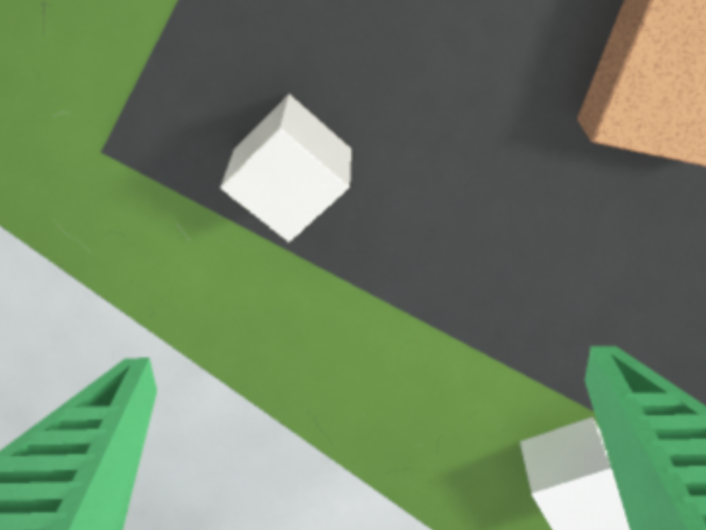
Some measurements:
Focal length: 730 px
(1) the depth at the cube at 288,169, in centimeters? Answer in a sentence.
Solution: Looking through the camera, the cube at 288,169 is about 25.6 cm away.
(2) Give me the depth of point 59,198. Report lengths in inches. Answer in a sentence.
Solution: The depth of point 59,198 is 11.9 in.
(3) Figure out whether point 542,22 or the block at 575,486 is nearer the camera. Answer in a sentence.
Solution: Checking the block at 575,486 against point 542,22, the one with less depth is point 542,22.
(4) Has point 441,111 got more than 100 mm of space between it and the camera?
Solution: yes
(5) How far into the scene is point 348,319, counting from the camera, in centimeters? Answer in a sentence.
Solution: Point 348,319 appears at a camera distance of 33.6 cm.
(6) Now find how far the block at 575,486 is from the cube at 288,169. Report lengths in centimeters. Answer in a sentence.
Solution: The 3D distance between the cube at 288,169 and the block at 575,486 comes to 20.9 cm.
